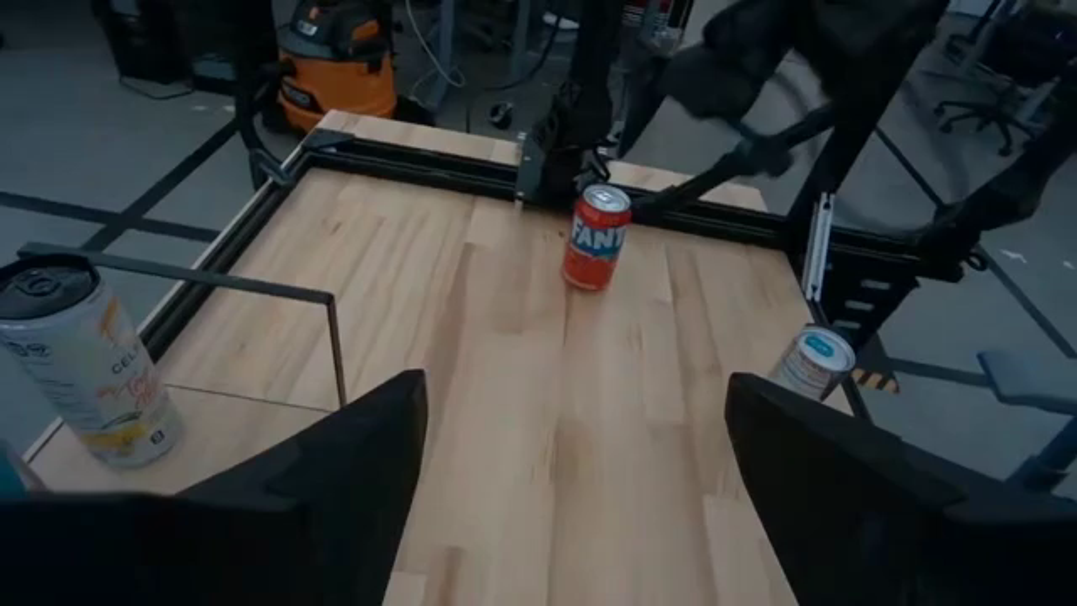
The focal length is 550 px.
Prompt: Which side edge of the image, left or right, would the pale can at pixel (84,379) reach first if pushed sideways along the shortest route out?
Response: Left.

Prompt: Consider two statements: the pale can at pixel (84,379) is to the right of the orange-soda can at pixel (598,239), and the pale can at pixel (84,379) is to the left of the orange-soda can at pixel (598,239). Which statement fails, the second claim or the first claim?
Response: The first claim.

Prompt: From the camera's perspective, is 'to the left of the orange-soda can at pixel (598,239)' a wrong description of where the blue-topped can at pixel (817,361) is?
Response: Yes.

